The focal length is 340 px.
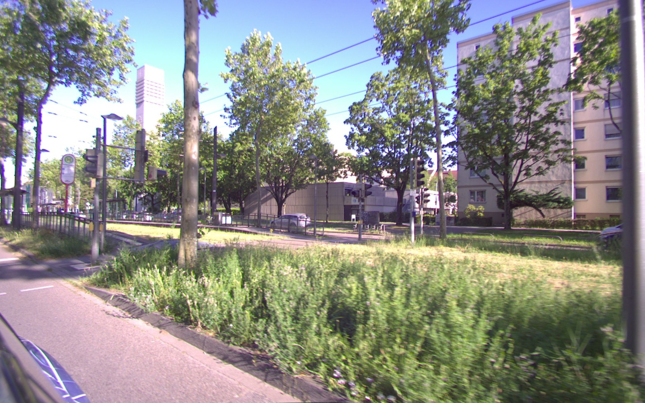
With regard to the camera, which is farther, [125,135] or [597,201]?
[125,135]

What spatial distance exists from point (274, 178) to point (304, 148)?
5529mm

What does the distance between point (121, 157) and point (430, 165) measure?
3624 cm

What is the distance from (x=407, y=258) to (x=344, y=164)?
2405cm

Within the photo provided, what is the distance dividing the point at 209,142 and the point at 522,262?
2779cm

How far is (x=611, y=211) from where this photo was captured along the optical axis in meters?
30.0

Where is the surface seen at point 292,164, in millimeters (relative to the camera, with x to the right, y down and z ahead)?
(-3299, -4578, 43293)

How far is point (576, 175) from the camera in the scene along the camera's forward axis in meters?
31.6

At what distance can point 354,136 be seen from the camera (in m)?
30.0

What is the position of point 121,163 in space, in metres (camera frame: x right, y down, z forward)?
(-24.14, -4.48, 41.22)

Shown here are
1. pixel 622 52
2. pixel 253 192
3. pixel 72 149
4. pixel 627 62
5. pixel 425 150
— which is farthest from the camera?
pixel 72 149

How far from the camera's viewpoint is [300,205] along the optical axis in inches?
2111

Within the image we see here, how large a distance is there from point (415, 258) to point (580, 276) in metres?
3.60

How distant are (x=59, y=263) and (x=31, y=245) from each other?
451 centimetres

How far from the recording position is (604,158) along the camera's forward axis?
30377 millimetres

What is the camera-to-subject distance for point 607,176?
3022cm

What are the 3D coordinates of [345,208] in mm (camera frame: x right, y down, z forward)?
(4023, 1083, 47918)

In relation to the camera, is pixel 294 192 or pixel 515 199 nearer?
pixel 515 199

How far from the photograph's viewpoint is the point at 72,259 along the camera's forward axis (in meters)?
10.0

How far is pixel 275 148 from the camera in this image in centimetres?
4074

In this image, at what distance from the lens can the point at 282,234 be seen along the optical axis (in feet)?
65.6

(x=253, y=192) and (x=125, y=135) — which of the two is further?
(x=253, y=192)

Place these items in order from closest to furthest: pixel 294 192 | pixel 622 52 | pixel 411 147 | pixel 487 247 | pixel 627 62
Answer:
pixel 622 52 → pixel 627 62 → pixel 487 247 → pixel 411 147 → pixel 294 192
